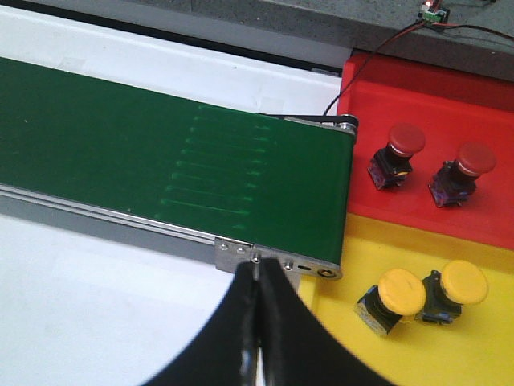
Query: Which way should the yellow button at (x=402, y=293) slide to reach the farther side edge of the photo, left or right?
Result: left
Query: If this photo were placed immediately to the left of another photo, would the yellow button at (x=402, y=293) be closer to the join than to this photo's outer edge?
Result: yes
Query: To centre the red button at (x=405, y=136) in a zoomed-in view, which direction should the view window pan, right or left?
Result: right
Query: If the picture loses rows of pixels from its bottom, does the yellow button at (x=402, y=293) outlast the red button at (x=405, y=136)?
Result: no
